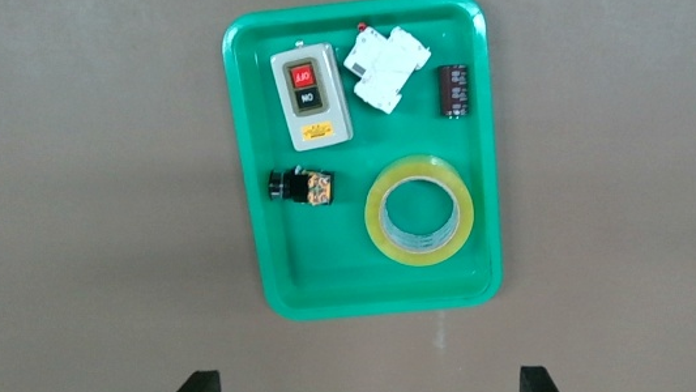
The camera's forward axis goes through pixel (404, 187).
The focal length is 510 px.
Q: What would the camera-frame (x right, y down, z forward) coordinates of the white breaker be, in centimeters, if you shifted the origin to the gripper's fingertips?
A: [-1.0, -18.4, 33.3]
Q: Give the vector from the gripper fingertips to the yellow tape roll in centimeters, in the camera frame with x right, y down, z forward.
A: [2.6, 0.4, 36.9]
